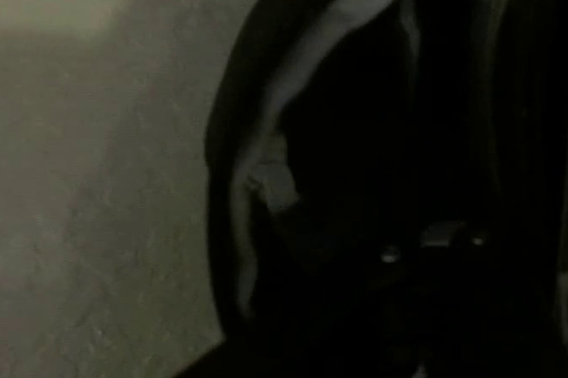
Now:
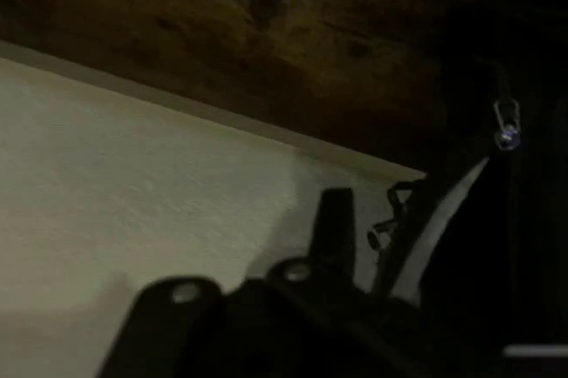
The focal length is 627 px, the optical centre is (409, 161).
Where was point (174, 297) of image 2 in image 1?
on the gripper
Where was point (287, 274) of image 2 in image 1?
on the gripper
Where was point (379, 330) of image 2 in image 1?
on the gripper
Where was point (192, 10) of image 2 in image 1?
out of view
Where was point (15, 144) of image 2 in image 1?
out of view
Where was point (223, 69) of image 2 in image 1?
out of view
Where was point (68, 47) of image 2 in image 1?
out of view
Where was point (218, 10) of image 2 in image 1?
out of view
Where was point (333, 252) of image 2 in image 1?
on the gripper
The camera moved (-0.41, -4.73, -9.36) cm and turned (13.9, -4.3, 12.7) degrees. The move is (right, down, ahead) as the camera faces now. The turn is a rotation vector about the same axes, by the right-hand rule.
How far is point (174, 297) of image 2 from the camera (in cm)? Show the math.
Match in image 1: it moves with the camera, so can't triangulate
Depth ≈ 10.5 cm
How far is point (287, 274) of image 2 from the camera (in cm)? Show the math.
Match in image 1: it moves with the camera, so can't triangulate
Depth ≈ 11.3 cm
